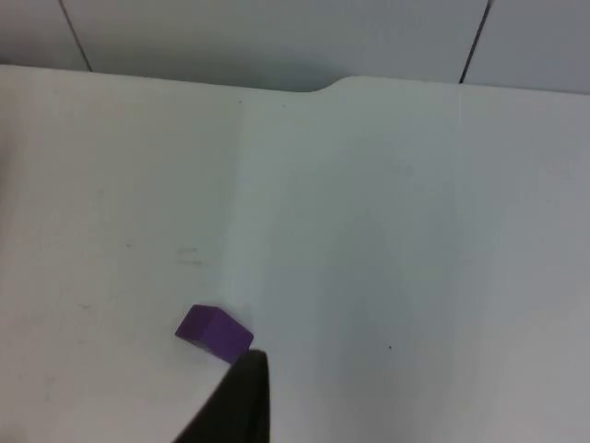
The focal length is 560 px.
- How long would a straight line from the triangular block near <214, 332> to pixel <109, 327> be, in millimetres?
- approx. 94 mm
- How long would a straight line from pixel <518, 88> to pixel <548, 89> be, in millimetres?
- approx. 28 mm
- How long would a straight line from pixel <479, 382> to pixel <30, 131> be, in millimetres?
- approx. 463 mm
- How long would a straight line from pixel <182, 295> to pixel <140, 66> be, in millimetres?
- approx. 277 mm
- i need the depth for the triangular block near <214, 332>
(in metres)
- approx. 0.422 m
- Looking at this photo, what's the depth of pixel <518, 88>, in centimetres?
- approx. 56.8 cm
